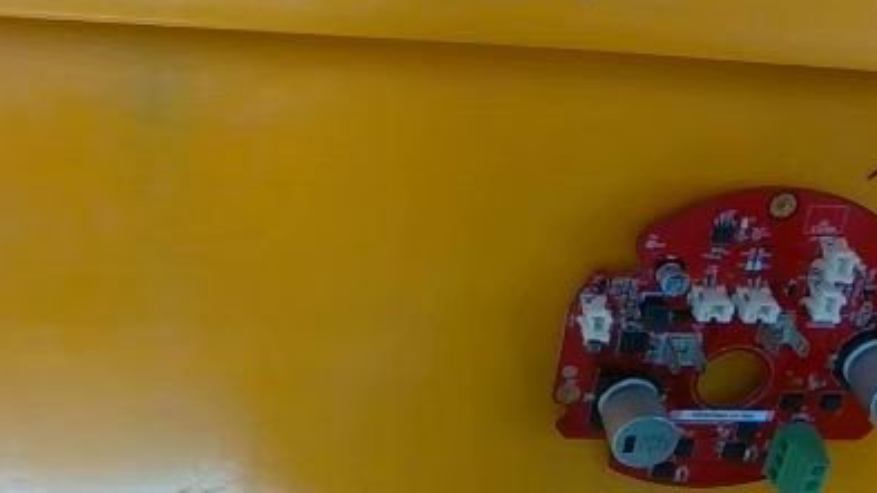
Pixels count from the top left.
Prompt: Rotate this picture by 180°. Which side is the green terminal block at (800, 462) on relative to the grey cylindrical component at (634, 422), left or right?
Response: left

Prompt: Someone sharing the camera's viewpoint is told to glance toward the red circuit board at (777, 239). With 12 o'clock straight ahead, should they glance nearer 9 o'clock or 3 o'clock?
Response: 3 o'clock

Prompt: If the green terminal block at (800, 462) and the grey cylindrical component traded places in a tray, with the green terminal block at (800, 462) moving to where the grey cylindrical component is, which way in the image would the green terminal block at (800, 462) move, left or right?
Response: left

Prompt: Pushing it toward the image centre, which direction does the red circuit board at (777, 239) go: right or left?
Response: left

